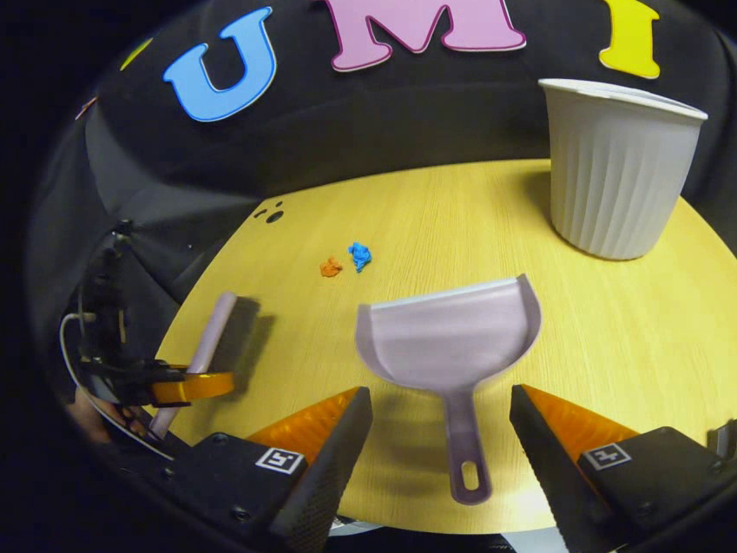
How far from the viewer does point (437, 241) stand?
413 millimetres

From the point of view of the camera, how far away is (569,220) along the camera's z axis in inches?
11.50

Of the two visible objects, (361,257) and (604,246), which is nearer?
(604,246)

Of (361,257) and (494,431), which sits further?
(361,257)

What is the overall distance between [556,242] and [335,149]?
52.8cm

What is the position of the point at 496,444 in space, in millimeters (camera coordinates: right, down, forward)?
(102, 174, 188)

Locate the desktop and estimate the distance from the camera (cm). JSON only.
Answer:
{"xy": [663, 345], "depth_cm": 16.1}

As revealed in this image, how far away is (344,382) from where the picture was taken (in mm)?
295

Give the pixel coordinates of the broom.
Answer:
(209, 345)

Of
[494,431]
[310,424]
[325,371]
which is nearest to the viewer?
[310,424]

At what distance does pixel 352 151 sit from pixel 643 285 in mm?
641

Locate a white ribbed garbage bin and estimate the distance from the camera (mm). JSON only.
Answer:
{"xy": [619, 169], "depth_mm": 178}

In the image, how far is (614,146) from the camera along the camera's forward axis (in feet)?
0.538

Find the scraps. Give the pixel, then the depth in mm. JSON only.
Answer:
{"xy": [360, 258], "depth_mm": 414}

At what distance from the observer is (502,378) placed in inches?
8.95

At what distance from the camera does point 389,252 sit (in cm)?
43.2

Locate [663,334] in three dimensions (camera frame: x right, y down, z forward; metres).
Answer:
(0.317, 0.080, 0.168)

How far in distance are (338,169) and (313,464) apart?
683 mm

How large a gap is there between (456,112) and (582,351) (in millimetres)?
536

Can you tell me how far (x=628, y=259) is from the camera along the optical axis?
0.824 feet

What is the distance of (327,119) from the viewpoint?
52.4 cm
